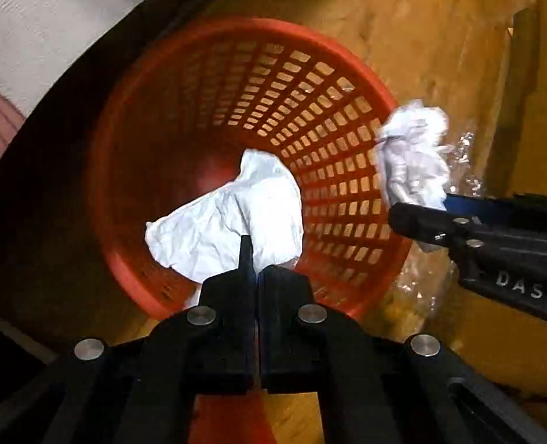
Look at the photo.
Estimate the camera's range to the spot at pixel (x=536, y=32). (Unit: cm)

60.3 cm

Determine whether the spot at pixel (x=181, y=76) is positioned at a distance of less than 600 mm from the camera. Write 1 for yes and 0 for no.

1

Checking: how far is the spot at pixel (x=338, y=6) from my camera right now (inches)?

21.0 in

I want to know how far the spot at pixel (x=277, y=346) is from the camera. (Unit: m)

0.077 m

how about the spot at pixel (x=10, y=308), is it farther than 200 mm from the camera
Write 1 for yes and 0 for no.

1

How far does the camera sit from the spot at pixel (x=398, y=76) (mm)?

565 mm

